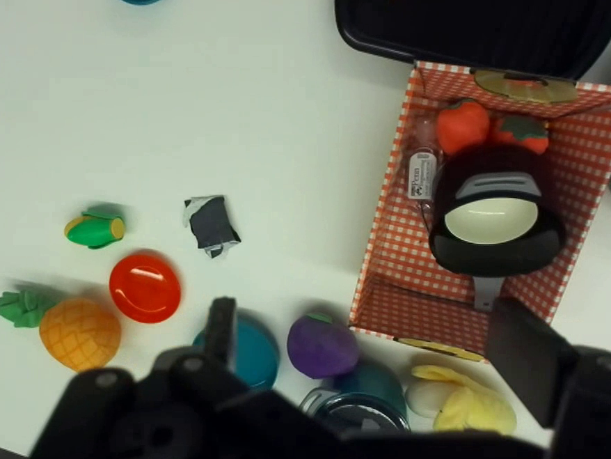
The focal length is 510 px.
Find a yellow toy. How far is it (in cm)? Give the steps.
Position in the image: (447, 398)
Edge pixels: (407, 390), (515, 418)
Span in the image = √((515 - 407)² + (418 - 390)²) = 112 px
Actual span ≈ 12.0 cm
Distance from the camera = focal length × actual span / span in the image = 510 × 12.0 / 112 = 54.6 cm
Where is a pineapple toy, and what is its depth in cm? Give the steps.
Position in the image: (80, 329)
Edge pixels: (19, 292), (112, 356)
Span in the image = √((112 - 19)² + (356 - 292)²) = 113 px
Actual span ≈ 15.1 cm
Distance from the camera = focal length × actual span / span in the image = 510 × 15.1 / 113 = 68.2 cm
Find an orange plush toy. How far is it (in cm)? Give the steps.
Position in the image: (463, 119)
Edge pixels: (454, 104), (469, 146)
Span in the image = √((469 - 454)² + (146 - 104)²) = 45 px
Actual span ≈ 4.2 cm
Distance from the camera = focal length × actual span / span in the image = 510 × 4.2 / 45 = 47.6 cm
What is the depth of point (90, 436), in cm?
9.3
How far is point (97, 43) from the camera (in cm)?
58.6
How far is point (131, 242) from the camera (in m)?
0.657
